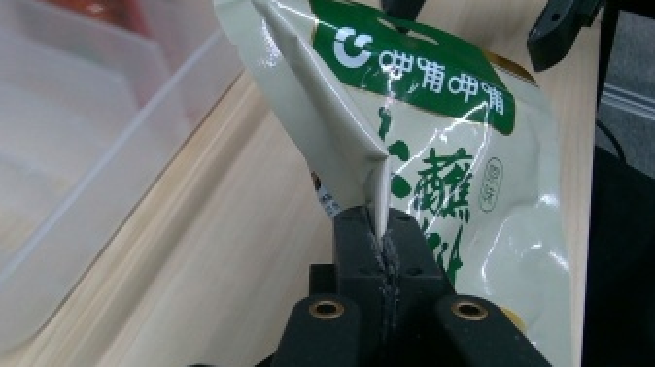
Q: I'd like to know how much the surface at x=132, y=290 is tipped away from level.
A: Approximately 0°.
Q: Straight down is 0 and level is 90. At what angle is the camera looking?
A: Approximately 35°.
